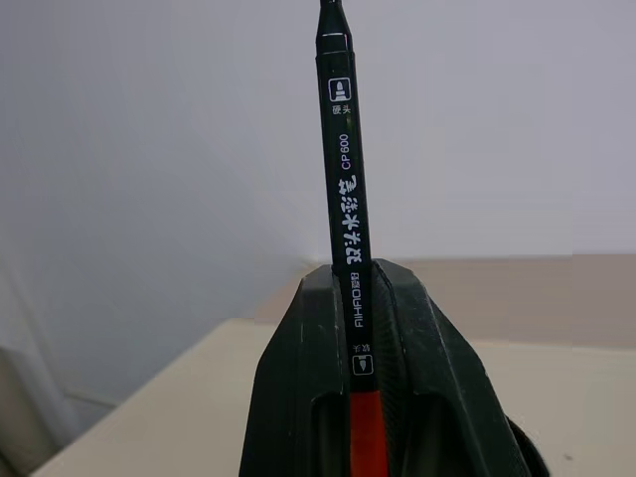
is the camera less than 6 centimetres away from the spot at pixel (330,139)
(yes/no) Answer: no
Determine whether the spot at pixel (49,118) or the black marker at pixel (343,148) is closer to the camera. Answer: the black marker at pixel (343,148)
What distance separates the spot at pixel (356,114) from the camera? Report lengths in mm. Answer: ~92 millimetres
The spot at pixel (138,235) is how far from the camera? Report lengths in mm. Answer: ~788 millimetres
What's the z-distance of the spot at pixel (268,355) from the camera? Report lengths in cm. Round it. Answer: ~7 centimetres
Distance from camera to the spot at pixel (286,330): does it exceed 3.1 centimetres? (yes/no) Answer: yes
